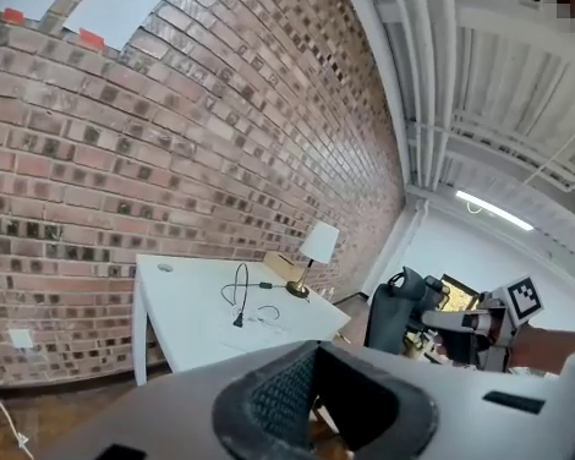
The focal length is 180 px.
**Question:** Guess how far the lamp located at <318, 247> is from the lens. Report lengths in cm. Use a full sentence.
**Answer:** The distance between the lens and the lamp located at <318, 247> is 84.6 cm.

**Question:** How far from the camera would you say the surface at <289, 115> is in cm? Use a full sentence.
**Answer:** In camera coordinates, the surface at <289, 115> has a depth of 84.2 cm.

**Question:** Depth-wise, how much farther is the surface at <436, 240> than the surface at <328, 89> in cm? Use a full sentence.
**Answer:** The additional distance from the camera to the surface at <436, 240>, beyond the surface at <328, 89>, is 215.8 cm.

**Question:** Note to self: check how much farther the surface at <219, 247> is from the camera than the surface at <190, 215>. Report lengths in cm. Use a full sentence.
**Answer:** Seen from the camera, the surface at <219, 247> lies further off than the surface at <190, 215> by about 15.7 cm.

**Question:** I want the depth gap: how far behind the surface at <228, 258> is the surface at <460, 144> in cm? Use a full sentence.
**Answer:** From the viewpoint, the surface at <460, 144> is farther than the surface at <228, 258> by approximately 63.9 cm.

